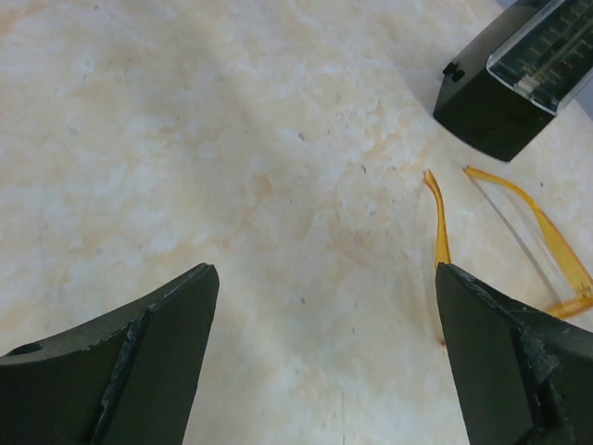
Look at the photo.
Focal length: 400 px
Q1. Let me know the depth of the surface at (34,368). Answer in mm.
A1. 60 millimeters

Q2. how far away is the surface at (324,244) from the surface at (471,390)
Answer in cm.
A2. 18.3 centimeters

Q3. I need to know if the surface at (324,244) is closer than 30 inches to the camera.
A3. yes

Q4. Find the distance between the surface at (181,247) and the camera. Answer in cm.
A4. 25.8 centimeters

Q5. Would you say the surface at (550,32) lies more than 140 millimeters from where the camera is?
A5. yes

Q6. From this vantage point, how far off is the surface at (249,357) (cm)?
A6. 24.3 centimeters

